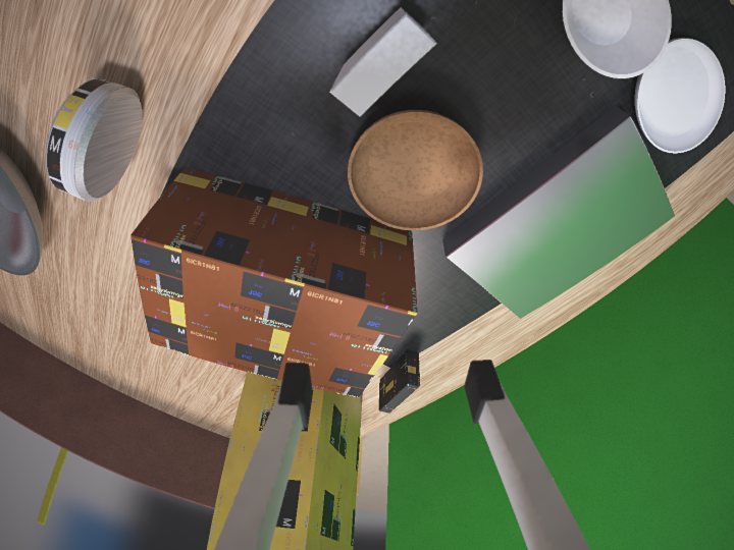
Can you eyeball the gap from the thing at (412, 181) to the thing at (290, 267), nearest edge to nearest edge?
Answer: around 14 millimeters
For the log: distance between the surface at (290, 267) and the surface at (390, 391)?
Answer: around 248 millimeters
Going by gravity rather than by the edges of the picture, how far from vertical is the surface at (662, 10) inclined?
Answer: around 31 deg
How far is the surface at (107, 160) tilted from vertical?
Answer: around 0 deg
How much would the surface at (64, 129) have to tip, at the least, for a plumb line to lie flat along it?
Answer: around 54 deg
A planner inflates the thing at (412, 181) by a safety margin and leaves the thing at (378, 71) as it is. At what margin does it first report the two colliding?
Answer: around 20 millimeters
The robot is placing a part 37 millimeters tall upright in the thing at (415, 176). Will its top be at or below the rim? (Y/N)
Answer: N
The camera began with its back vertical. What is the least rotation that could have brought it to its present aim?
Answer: around 46 deg
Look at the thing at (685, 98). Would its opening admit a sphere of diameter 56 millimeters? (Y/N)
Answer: Y
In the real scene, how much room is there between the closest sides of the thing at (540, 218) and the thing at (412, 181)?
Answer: around 24 millimeters
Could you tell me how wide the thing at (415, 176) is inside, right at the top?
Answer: around 87 millimeters
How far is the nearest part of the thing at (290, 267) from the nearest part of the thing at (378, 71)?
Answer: around 103 millimeters
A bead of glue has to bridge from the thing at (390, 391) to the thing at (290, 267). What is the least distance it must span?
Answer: around 67 millimeters
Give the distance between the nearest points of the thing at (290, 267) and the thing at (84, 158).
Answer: around 44 millimeters
